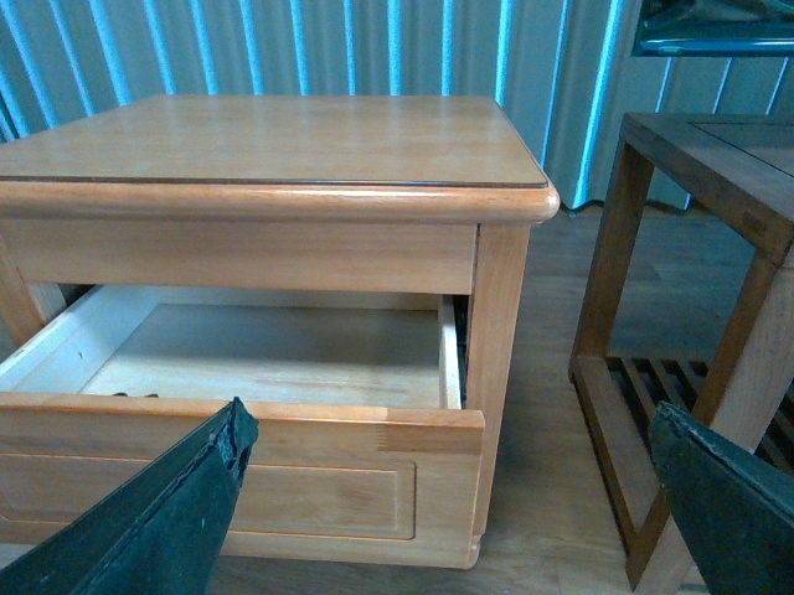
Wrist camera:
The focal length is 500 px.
(1) Forward distance along the gripper's axis, fingertips to the drawer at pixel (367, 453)?
Solution: The gripper's remaining advance to be level with the drawer is 132 mm.
(2) In this wrist-cam shot, should you move up or down to point straight at the drawer?
Solution: In the gripper's camera frame, the direction toward the drawer is down.
(3) If I wanted my jaws lined up with the drawer, how far would I slide sideways?
Solution: Centering the tool tip on the drawer calls for a sideways translation of 26 mm to the left.
